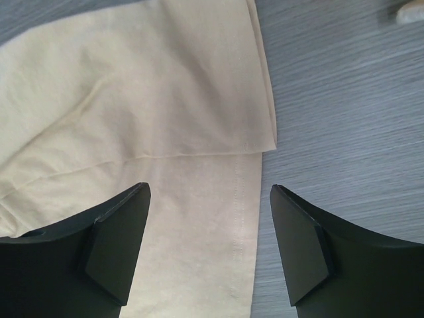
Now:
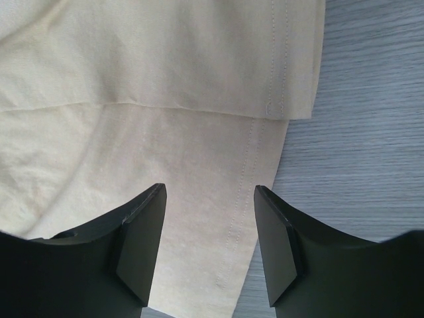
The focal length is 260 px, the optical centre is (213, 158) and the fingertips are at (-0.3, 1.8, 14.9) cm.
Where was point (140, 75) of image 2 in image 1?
[150, 136]
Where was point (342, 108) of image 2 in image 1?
[297, 138]
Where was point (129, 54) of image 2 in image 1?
[141, 123]
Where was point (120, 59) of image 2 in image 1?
[135, 127]
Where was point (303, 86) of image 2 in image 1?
[266, 127]
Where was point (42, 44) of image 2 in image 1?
[77, 125]
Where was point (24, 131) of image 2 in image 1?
[62, 190]
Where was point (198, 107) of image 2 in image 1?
[195, 153]
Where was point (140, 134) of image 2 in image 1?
[155, 179]
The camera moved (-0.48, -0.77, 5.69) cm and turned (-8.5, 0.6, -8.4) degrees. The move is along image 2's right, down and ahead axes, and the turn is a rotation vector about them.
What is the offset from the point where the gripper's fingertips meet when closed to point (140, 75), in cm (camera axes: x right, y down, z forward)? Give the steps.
Same point in image 1: (150, 136)
Lens distortion: small, but there's too little parallax to triangulate reliably
Depth by eye ≈ 16.7 cm
Right of the camera = (x - centre x) * depth / focal length = (140 - 213) * 16.7 / 260 = -4.7 cm
Down from the camera = (y - centre y) * depth / focal length = (75 - 158) * 16.7 / 260 = -5.3 cm
From the fingertips = (right, down, depth) - fingertips = (-4.7, -5.3, 16.7) - (-0.3, 1.8, 14.9) = (-4.4, -7.1, 1.8) cm
Between the fingers? no
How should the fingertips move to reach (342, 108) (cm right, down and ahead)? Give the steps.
Same point in image 1: (297, 138)
Lens distortion: small
Corrected for the turn = (297, 138) rotated by (8.5, -0.6, 8.4) degrees = (300, 111)
Parallax in x = 300 - 342 = -42 px
Pixels from centre = 300 - 213 = 87 px
Depth = (focal length * move right - pixels from centre * move ahead) / parallax = (260 * (-0.48) - 87 * 5.69) / (-42) = (-124.8 - 495.03) / (-42) = -619.83 / (-42) = 14.8 cm
Right of the camera = (x - centre x) * depth / focal length = (342 - 213) * 14.8 / 260 = 7.3 cm
Down from the camera = (y - centre y) * depth / focal length = (108 - 158) * 14.8 / 260 = -2.8 cm
From the fingertips = (right, down, depth) - fingertips = (7.3, -2.8, 14.8) - (-0.3, 1.8, 14.9) = (7.6, -4.6, -0.1) cm
Between the fingers? no
